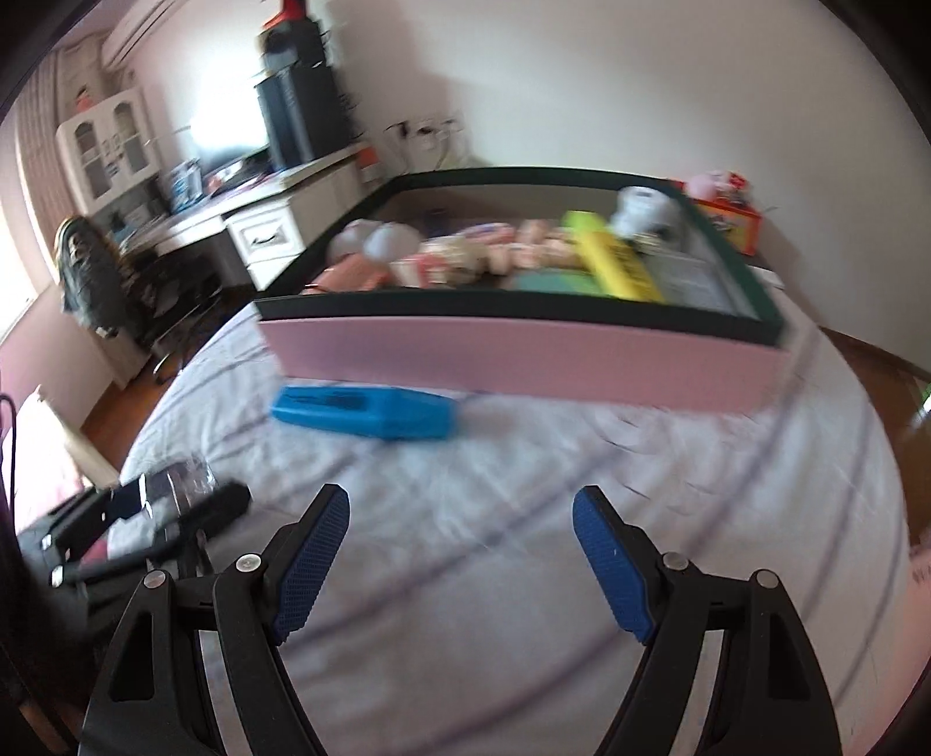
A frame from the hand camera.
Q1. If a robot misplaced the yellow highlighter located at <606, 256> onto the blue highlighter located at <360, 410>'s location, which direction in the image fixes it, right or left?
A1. right

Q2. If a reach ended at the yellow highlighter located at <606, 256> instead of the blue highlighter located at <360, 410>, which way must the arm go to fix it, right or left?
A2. left

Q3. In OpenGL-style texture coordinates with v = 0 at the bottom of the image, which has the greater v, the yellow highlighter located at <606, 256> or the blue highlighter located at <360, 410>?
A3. the yellow highlighter

